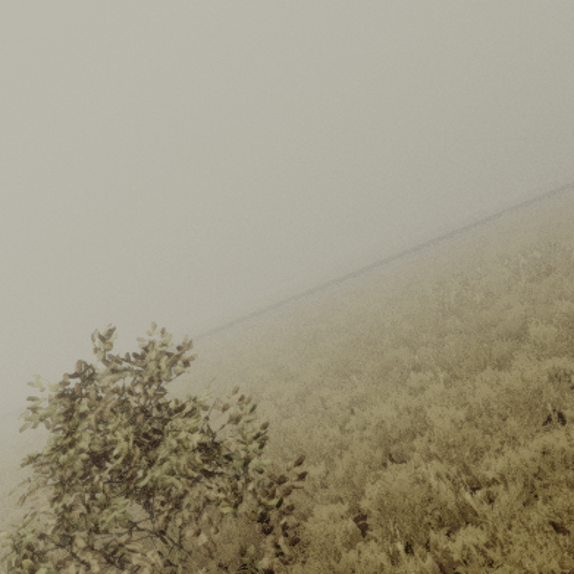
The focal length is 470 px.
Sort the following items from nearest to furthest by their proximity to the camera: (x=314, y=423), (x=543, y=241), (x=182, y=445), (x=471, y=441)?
(x=182, y=445), (x=471, y=441), (x=314, y=423), (x=543, y=241)

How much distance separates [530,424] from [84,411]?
5204 mm

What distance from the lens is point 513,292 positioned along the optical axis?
428 inches

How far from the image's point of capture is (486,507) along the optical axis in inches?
165

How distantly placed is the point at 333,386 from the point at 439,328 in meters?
2.87

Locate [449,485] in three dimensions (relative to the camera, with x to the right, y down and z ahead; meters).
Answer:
(1.78, 2.19, 5.14)

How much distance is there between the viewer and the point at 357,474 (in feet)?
18.5

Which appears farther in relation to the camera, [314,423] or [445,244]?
[445,244]

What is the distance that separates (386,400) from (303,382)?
15.3ft

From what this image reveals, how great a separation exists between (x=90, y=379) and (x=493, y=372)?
232 inches

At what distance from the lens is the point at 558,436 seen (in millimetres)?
4768

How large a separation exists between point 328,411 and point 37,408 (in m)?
5.39

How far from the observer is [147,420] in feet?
15.7

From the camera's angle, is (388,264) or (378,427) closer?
(378,427)

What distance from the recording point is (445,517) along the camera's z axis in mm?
4779

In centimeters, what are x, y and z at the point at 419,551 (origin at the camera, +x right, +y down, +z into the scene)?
(121, 243, 428)

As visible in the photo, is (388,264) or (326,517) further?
(388,264)

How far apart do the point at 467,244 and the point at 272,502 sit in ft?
73.2

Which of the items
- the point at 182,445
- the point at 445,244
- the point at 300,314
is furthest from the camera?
the point at 445,244

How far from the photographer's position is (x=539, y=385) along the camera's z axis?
6.38 meters

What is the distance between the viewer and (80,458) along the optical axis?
166 inches

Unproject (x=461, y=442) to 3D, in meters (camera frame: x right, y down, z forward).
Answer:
(2.04, 1.84, 5.50)

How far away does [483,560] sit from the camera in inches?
154
